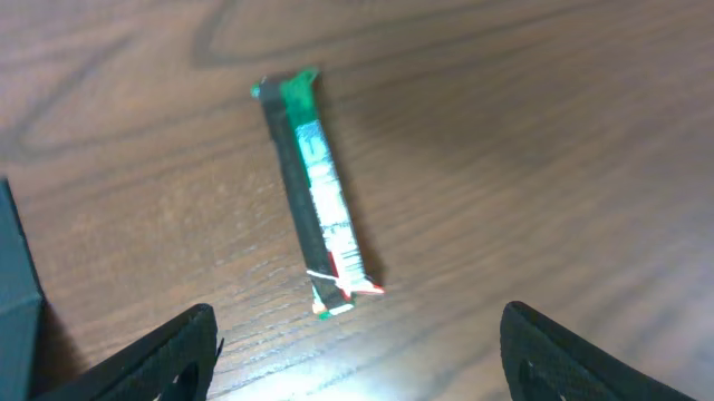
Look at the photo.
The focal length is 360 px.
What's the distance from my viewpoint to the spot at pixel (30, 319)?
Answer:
21.2 cm.
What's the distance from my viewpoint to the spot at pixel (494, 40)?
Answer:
20.8 cm.
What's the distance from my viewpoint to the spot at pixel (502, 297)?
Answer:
19.8 cm.
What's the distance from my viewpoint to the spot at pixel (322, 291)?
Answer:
18.5 cm.
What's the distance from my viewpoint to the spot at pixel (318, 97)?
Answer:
21.3 cm.
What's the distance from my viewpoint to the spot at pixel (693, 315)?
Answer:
19.1 cm.
